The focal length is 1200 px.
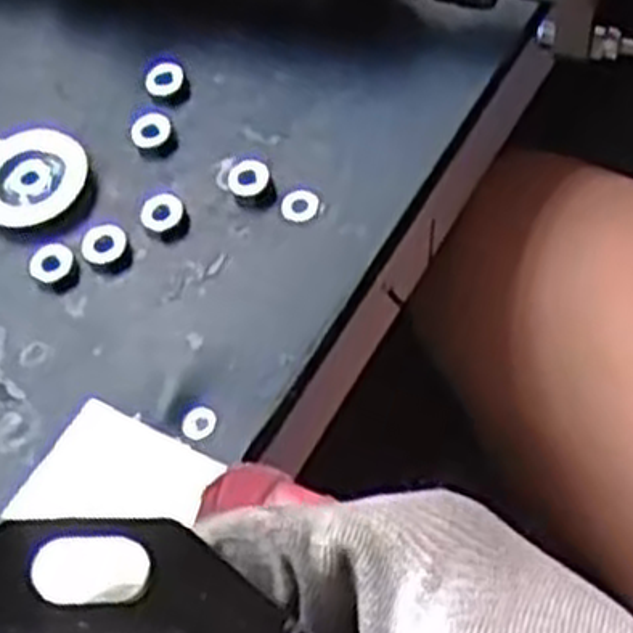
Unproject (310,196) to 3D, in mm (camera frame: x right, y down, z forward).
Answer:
(-2, -39, 397)

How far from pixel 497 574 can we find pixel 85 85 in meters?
0.293

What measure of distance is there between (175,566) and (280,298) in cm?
18.7

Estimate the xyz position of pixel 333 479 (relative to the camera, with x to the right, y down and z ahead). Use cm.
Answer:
(0.7, 7.2, 53.0)

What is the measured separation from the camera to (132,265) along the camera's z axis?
0.395 m

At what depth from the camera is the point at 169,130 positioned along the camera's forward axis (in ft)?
1.387

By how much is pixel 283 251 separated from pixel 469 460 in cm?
18.9

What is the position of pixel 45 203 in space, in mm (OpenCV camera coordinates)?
(-91, -38, 412)

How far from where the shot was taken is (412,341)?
1.727ft

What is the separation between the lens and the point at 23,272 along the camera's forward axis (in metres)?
0.399

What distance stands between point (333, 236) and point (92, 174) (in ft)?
0.301

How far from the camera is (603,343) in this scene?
412 millimetres

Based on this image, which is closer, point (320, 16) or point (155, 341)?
point (155, 341)

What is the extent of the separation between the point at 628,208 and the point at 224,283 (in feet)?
0.522

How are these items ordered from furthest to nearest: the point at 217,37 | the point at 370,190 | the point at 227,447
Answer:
the point at 217,37 > the point at 370,190 > the point at 227,447

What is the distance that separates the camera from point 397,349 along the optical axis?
0.527 metres

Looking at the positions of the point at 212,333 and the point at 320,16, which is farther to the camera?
the point at 320,16

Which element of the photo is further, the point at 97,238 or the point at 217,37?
the point at 217,37

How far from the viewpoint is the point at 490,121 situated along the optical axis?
16.53 inches

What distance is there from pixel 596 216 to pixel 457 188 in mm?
55

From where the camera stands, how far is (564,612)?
20.1 centimetres

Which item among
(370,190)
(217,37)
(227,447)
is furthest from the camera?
(217,37)

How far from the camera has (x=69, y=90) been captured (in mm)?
444
